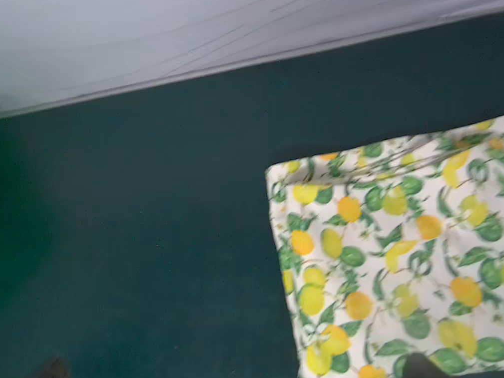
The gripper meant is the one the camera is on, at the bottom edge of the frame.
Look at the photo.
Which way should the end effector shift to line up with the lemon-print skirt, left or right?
right
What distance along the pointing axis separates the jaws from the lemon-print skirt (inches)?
Something like 7.5 in.
